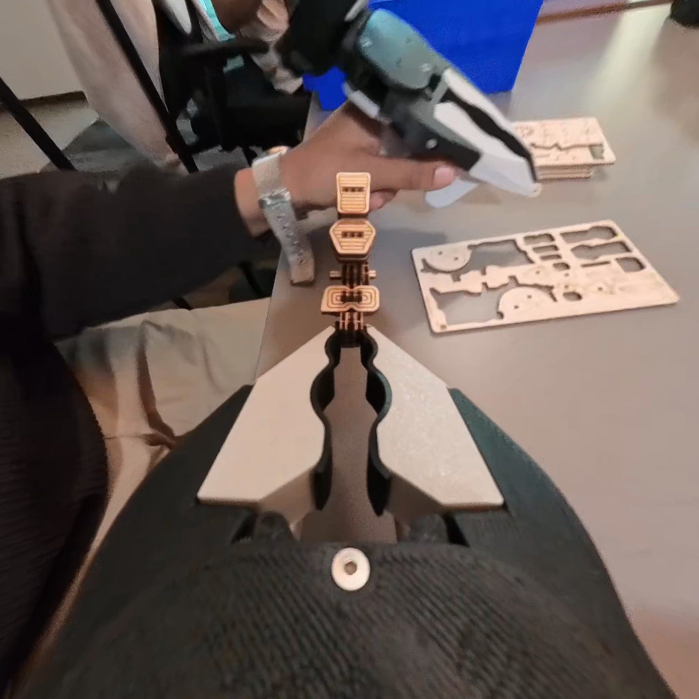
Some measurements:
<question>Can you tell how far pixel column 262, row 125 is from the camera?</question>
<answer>103.9 centimeters</answer>
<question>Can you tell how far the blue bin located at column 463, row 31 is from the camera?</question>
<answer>37.7 centimeters</answer>
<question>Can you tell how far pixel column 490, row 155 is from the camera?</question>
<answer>20.4 centimeters</answer>
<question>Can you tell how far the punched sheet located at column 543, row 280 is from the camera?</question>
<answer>23.5 centimeters</answer>
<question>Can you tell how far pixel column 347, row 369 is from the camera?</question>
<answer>21.6 centimeters</answer>
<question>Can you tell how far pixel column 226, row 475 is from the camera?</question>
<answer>6.8 centimeters</answer>
